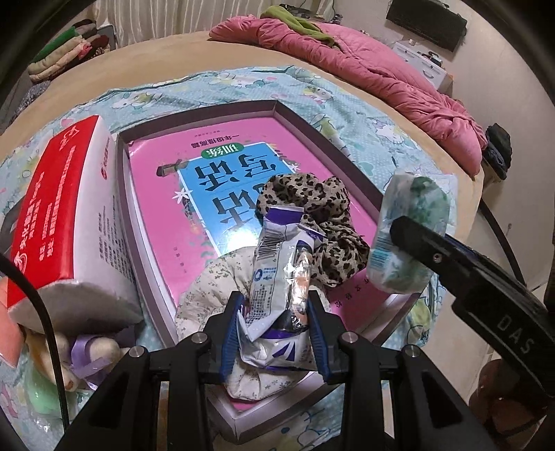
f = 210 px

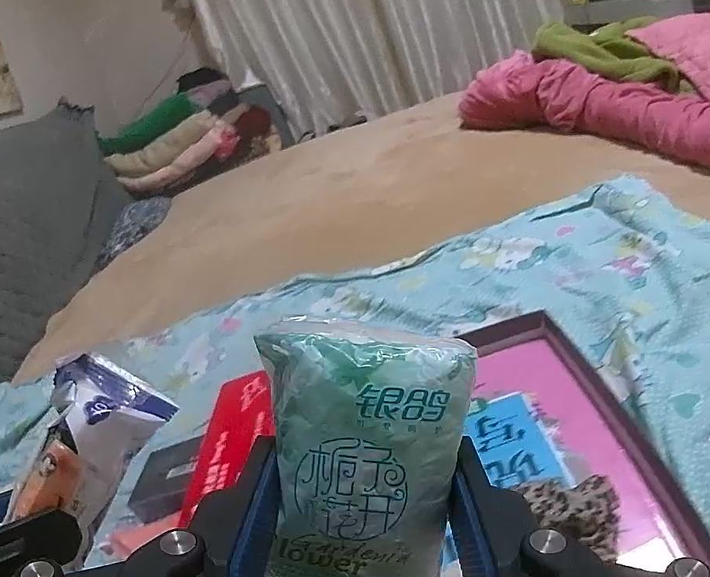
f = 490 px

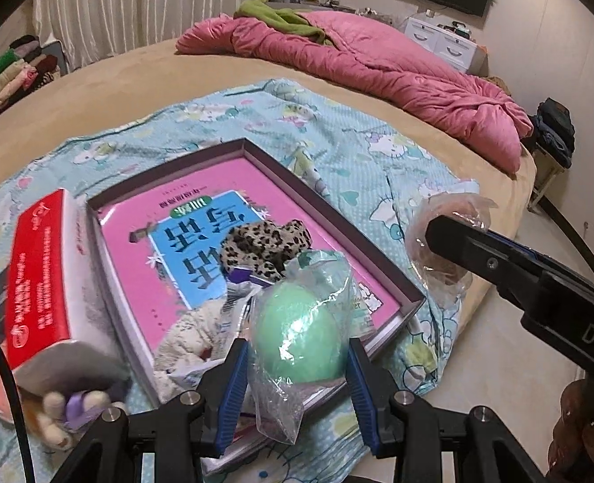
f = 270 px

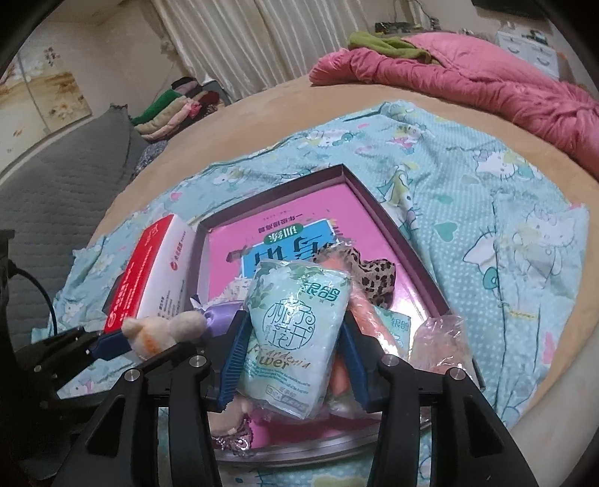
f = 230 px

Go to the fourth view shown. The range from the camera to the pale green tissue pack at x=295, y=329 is 10.1cm.
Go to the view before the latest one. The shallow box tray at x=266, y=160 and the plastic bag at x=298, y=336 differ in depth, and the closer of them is the plastic bag.
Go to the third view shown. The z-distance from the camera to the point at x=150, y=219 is 27.3cm.
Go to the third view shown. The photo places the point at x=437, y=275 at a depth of 12.5cm.
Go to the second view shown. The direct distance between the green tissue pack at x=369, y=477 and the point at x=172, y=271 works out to 101.3cm.
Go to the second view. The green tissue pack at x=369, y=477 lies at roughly 9.6cm from the camera.
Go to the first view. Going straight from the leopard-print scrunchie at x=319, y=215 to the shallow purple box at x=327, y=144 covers 11.8cm.
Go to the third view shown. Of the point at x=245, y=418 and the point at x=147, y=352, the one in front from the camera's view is the point at x=245, y=418.
